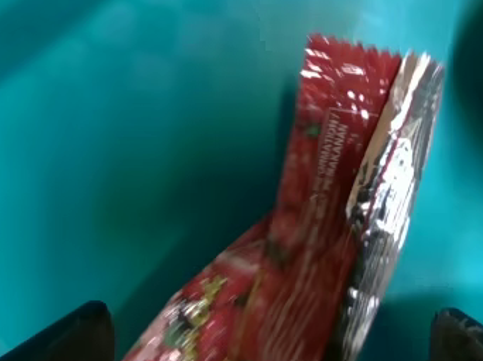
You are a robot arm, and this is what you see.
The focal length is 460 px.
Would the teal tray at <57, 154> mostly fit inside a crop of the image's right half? No
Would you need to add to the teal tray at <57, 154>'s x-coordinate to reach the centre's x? Yes
